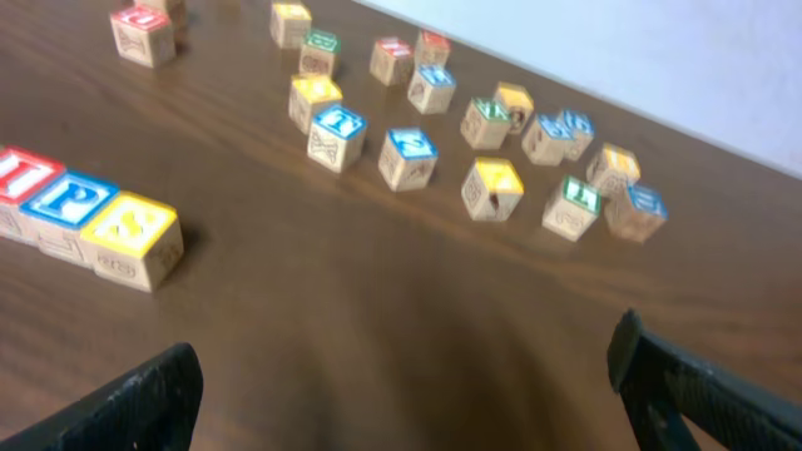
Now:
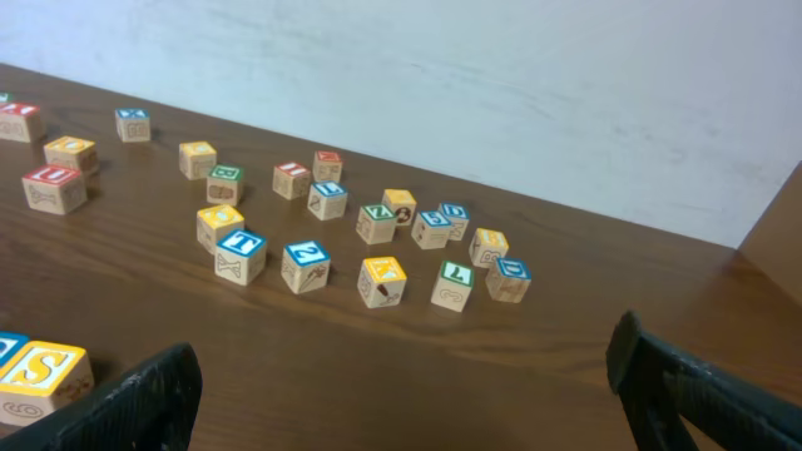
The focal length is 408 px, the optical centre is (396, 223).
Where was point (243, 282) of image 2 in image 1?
[337, 169]
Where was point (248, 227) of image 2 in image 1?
[346, 107]
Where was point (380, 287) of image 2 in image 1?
[492, 198]
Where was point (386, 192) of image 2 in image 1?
[500, 90]
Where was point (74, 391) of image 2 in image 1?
[165, 257]
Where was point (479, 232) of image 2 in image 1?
[605, 153]
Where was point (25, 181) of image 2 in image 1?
[114, 22]
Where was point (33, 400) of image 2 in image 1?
[126, 258]
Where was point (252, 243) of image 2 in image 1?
[352, 125]
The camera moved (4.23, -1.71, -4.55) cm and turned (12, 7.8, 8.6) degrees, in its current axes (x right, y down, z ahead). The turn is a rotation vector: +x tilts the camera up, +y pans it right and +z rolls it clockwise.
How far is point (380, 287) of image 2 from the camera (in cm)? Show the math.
Same point in image 1: (492, 198)
Lens distortion: small
Without the rotation = (492, 198) rotated by (-12, -7.8, -8.6) degrees = (437, 274)
Shift in x = 437 - 380 = 57 px
Pixels from centre = 437 - 396 = 41 px
Depth = (focal length * move right - pixels from centre * move ahead) / shift = (408 * 4.23 - 41 * (-4.55)) / 57 = (1725.84 - (-186.55)) / 57 = 1912.39 / 57 = 33.6 cm
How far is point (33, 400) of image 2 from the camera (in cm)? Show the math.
Same point in image 1: (126, 258)
Lens distortion: small
Without the rotation = (126, 258) rotated by (-12, -7.8, -8.6) degrees = (36, 409)
Shift in y = 409 - 400 = 9 px, too small to triangulate
Estimated depth: about 19.9 cm
